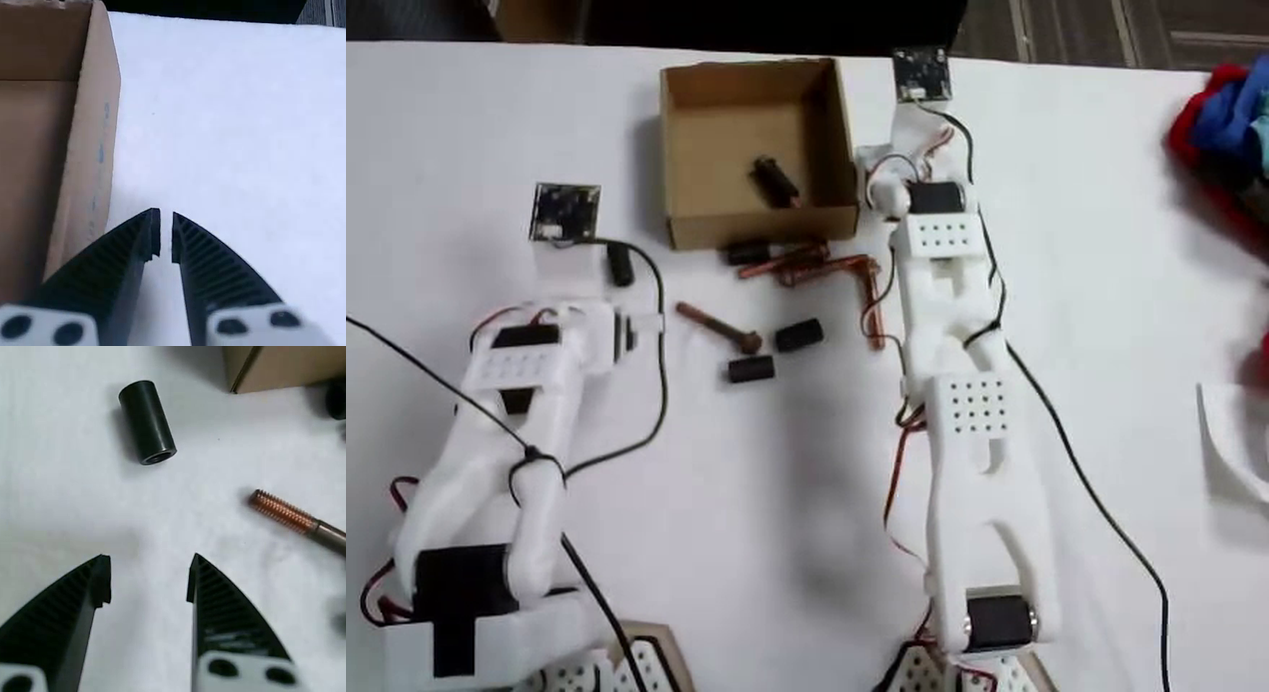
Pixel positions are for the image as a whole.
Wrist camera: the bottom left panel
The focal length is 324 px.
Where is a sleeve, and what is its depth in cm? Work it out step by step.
Position in the image: (147, 422)
Endpoints: (133, 383), (160, 462)
Size in pixels = sqrt((160 - 133)^2 + (462 - 383)^2) = 83 px
Real size ≈ 3.9 cm
Distance from the camera = focal length * real size / size in pixels = 324 * 3.9 / 83 = 15.2 cm
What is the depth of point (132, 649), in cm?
15.7
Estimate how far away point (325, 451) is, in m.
0.17
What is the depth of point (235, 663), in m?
0.08
